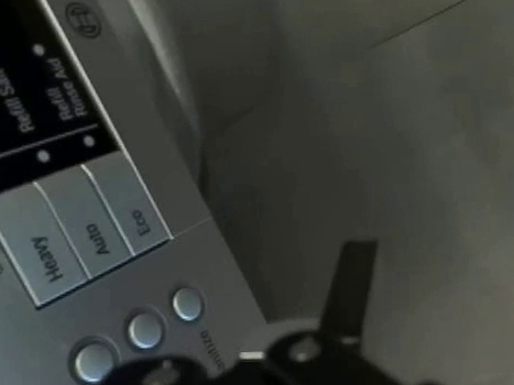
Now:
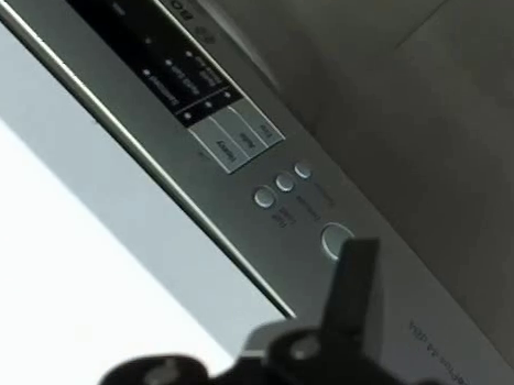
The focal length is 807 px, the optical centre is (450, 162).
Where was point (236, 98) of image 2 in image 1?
[103, 149]
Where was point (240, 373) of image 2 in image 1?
on the gripper
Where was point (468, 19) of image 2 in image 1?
[468, 37]
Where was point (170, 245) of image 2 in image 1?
out of view
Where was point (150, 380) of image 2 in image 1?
on the gripper
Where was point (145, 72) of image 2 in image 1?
out of view
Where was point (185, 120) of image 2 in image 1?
out of view
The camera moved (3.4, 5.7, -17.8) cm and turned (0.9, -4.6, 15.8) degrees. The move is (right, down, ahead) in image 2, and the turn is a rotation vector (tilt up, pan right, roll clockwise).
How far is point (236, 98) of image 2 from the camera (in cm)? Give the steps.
Match in image 1: (103, 149)
Lens distortion: small
With the camera's turn undone = (103, 149) rotated by (-0.9, 4.6, -15.8) degrees = (187, 245)
Disparity in y = 245 - 98 = 147 px
Pixels from centre = 245 - 162 = 83 px
Depth = (focal length * move down - pixels from centre * move ahead) / disparity = (807 * 5.7 - 83 * (-17.8)) / 147 = (4599.9 - (-1477.4)) / 147 = 6077.3 / 147 = 41.3 cm
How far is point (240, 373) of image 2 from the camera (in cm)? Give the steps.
Match in image 1: it moves with the camera, so can't triangulate
Depth by eye: about 11.8 cm
